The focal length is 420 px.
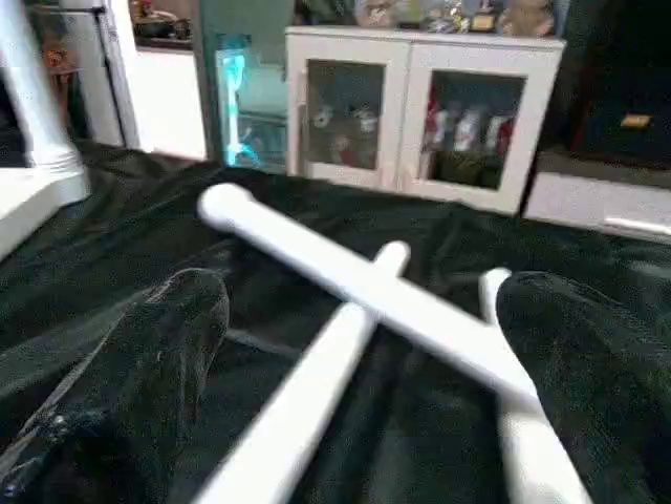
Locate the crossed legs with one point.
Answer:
(346,277)

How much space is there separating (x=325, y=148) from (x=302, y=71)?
23.8 cm

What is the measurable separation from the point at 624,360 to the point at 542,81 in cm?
103.9

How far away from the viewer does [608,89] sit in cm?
91.1

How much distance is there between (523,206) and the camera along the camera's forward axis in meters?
1.14

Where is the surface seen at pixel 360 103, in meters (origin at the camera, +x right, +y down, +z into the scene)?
(0.075, -0.428, 1.158)

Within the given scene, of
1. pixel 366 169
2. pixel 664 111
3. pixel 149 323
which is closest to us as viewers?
pixel 149 323

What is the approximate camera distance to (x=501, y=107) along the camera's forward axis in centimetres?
102.0

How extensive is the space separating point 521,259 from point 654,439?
351mm

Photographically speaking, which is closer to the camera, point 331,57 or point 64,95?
point 331,57

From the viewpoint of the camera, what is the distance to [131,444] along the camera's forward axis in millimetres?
60

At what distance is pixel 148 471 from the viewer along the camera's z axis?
6.5 cm

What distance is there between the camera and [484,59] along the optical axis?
95.3cm

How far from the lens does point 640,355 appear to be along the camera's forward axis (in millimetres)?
67

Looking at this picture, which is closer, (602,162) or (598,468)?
(598,468)

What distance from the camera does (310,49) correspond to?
1067mm

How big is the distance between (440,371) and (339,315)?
73 millimetres

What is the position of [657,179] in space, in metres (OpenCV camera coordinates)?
(0.759, -0.181, 0.957)
